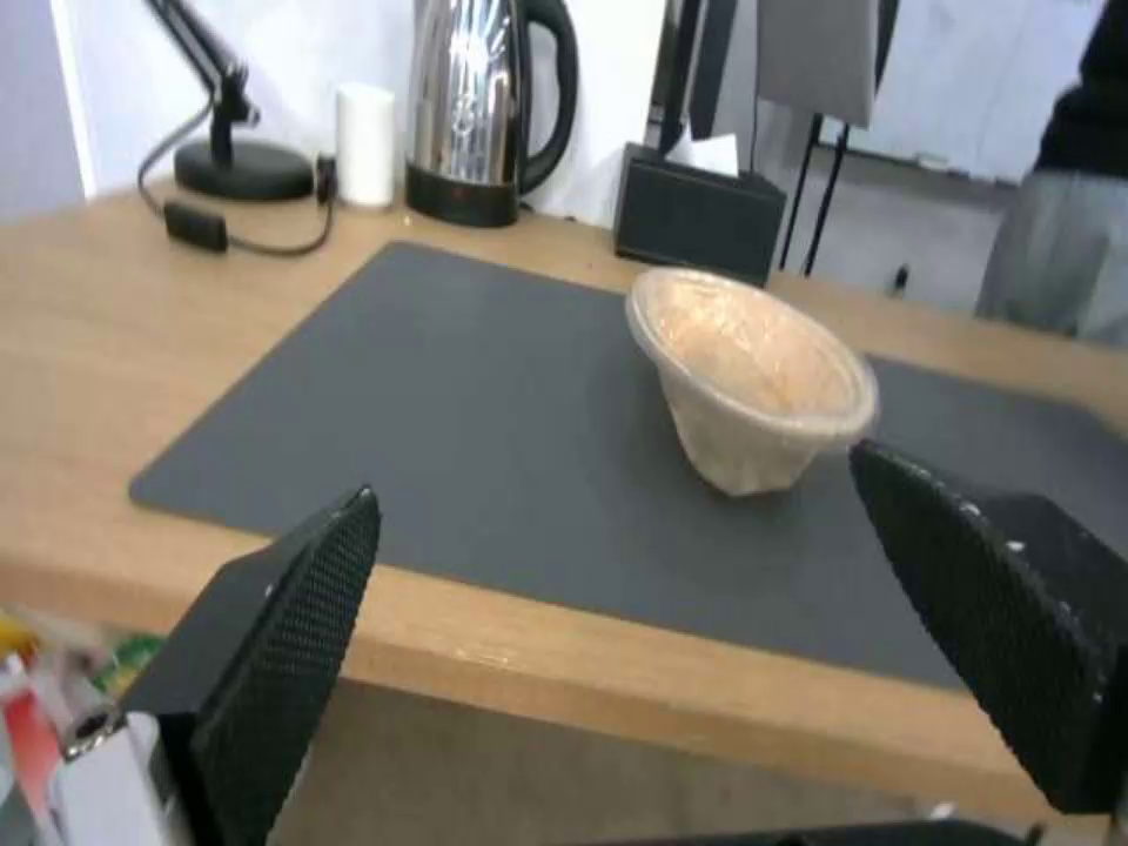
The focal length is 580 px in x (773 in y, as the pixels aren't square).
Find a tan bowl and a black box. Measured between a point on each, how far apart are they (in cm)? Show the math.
Tan bowl: pixel (765, 377), depth ~ 42.5 cm
Black box: pixel (683, 215), depth ~ 71.0 cm
Offset across the image ~ 17.1 cm
Depth offset = 71.0 - 42.5 = 28.5 cm
Straight-line distance = sqrt(offset across the image**2 + depth offset**2) = sqrt(17.1**2 + 28.5**2) = 33.2 cm
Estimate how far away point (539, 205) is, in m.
0.839
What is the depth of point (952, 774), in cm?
23.6
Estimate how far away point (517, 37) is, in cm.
66.6
